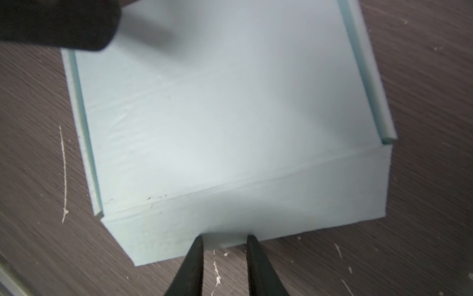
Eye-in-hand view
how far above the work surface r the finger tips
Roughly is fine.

3 centimetres

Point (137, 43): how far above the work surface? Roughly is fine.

4 centimetres

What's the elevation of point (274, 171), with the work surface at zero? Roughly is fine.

4 centimetres

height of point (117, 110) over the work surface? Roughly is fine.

4 centimetres

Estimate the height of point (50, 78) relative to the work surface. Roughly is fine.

0 centimetres

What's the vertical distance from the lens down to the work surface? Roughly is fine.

12 centimetres

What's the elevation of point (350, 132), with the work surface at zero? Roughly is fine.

4 centimetres

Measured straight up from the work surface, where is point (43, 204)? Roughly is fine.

0 centimetres

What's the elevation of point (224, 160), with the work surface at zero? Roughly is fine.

4 centimetres

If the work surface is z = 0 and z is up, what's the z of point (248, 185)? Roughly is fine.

4 centimetres

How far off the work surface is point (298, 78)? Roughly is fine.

4 centimetres

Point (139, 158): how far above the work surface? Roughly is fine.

4 centimetres

